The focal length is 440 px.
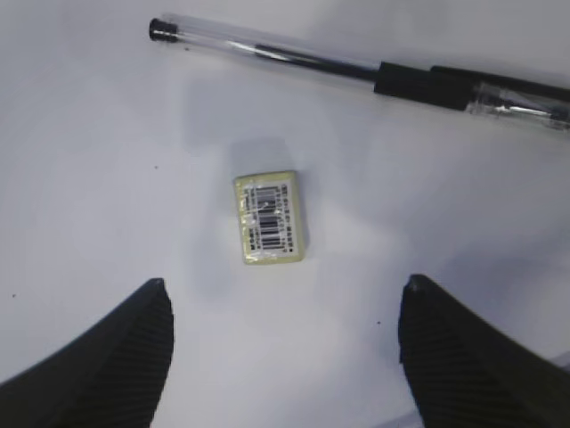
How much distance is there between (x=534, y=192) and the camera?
0.480 ft

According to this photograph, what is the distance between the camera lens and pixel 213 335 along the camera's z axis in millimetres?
179

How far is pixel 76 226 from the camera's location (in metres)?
0.186

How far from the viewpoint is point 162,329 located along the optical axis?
4.33 inches

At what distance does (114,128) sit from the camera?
176mm

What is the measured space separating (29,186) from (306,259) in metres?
0.122

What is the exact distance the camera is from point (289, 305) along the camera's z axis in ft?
0.559

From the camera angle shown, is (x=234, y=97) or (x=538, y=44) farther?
(x=234, y=97)

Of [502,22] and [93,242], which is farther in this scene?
[93,242]

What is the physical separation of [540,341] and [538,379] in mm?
97

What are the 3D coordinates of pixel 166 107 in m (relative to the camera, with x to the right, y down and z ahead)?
(-0.046, -0.035, 0.170)

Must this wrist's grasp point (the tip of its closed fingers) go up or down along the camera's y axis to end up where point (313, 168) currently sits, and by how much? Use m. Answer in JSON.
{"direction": "up", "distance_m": 0.036}

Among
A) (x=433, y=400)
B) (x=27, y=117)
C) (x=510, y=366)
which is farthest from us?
(x=27, y=117)

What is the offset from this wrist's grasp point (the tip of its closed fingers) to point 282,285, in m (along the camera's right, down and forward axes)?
(0.000, 0.009, 0.049)

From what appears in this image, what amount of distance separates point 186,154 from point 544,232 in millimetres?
131

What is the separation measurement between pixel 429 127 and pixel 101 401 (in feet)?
0.410

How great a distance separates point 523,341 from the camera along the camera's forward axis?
0.154 m

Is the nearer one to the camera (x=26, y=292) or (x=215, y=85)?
(x=215, y=85)

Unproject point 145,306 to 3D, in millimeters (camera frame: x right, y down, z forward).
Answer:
(-32, 25, 99)

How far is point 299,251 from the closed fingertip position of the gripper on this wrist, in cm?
3.5

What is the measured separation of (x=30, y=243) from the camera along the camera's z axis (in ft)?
0.628

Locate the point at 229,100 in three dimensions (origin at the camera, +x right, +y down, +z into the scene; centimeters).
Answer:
(-2.2, -3.6, 16.4)

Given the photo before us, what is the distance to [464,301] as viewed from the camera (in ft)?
0.512

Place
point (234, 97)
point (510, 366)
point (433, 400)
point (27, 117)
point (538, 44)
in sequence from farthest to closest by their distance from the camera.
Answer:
point (27, 117) → point (234, 97) → point (538, 44) → point (433, 400) → point (510, 366)

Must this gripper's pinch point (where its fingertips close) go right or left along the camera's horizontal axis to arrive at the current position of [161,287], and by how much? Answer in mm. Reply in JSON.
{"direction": "left", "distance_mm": 30}

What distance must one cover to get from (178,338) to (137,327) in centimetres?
9.4

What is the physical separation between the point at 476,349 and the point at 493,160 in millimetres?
85
